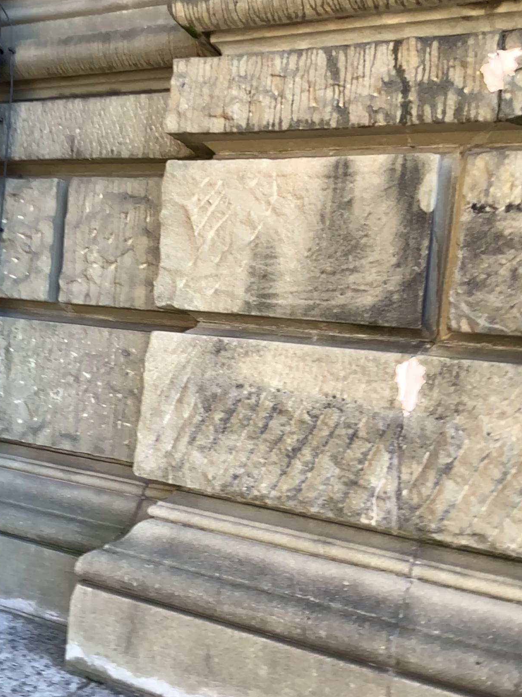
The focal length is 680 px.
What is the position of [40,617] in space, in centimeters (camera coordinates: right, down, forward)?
(-73, 88, 222)

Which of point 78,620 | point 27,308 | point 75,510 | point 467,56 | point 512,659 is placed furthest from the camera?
point 27,308

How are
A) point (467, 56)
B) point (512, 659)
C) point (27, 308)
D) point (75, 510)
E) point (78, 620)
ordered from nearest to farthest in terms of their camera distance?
point (512, 659), point (467, 56), point (78, 620), point (75, 510), point (27, 308)

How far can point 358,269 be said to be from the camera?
1.78 m

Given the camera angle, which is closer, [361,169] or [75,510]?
[361,169]

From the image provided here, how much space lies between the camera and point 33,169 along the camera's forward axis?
2.56 metres

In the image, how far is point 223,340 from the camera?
199 centimetres

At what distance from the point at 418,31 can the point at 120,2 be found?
119 centimetres

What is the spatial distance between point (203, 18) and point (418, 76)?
0.67 m

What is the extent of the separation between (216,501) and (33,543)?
730 millimetres

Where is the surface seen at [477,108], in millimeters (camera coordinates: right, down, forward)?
(522, -579, 1662)

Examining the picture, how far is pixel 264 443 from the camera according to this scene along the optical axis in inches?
73.1

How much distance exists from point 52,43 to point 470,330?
6.30ft

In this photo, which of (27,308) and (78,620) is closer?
(78,620)

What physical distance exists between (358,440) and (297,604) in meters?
0.45

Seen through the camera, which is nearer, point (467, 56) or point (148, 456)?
point (467, 56)

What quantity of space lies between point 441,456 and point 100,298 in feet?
4.12

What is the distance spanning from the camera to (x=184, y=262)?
2004 millimetres

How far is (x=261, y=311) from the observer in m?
1.91

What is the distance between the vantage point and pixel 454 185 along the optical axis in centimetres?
176

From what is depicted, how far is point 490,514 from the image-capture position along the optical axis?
5.26 feet

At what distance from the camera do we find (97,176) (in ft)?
8.08

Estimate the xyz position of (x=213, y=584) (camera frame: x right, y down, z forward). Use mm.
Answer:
(-128, 636, 1821)
